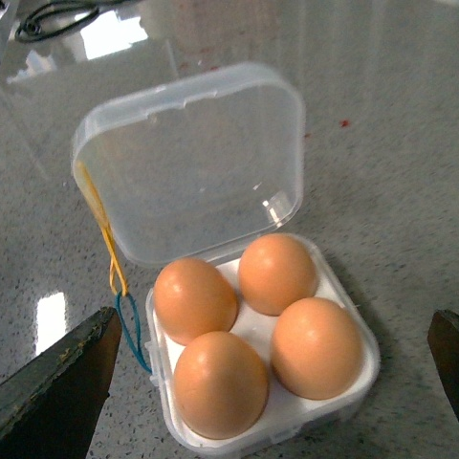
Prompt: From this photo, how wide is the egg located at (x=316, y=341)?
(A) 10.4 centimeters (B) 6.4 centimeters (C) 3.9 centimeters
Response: C

